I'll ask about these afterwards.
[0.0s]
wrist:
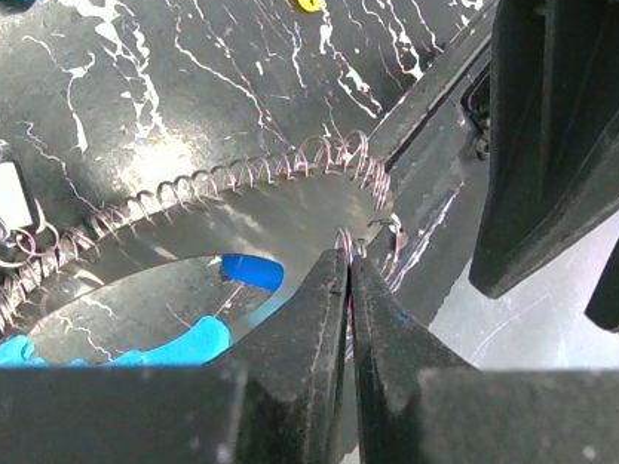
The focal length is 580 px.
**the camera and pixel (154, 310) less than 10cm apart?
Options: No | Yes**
No

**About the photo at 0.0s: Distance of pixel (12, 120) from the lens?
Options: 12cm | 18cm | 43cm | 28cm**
28cm

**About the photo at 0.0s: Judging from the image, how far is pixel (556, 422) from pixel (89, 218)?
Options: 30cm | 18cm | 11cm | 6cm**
30cm

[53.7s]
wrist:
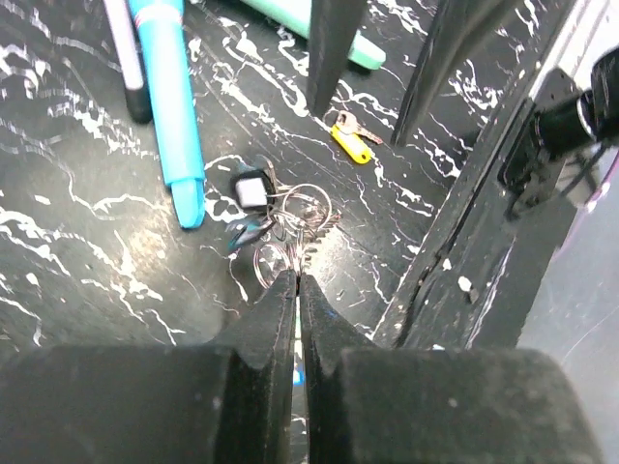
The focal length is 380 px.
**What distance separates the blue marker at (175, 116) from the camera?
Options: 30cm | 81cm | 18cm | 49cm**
30cm

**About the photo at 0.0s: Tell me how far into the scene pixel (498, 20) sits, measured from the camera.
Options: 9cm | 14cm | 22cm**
14cm

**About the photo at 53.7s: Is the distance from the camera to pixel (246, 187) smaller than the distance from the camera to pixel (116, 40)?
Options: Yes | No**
No

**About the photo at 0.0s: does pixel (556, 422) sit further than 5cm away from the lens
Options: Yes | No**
No

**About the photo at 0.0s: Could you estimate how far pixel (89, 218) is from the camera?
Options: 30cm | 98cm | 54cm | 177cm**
30cm

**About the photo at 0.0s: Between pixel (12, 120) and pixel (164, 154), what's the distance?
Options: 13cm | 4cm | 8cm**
8cm

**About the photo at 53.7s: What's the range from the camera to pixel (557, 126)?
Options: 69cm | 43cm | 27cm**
43cm

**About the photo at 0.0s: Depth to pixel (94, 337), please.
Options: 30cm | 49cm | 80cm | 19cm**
30cm

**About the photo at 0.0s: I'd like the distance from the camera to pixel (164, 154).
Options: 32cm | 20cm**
32cm

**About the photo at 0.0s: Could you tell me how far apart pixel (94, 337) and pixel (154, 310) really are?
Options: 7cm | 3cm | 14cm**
3cm

